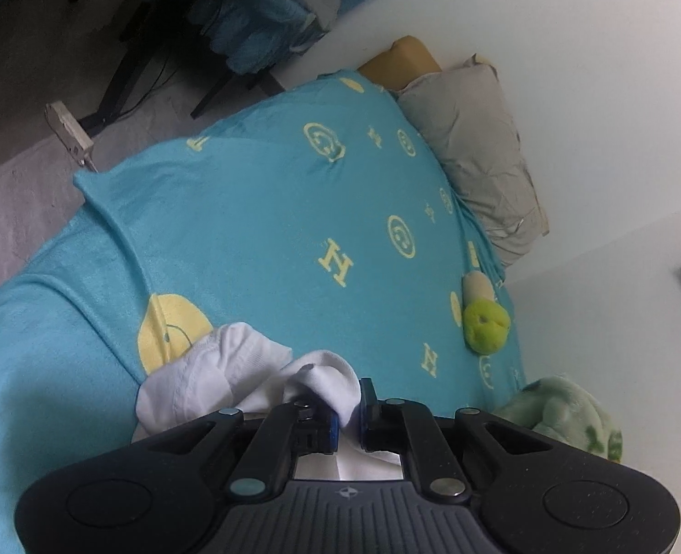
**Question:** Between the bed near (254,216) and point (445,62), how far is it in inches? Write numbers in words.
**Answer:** Forty inches.

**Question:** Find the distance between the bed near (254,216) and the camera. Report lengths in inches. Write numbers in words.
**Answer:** Twelve inches.

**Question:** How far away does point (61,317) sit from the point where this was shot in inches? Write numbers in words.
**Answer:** Six inches.

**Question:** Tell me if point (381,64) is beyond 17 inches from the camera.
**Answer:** Yes.

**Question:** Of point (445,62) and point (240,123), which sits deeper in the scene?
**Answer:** Point (445,62).

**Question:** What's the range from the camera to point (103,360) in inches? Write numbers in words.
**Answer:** Six inches.

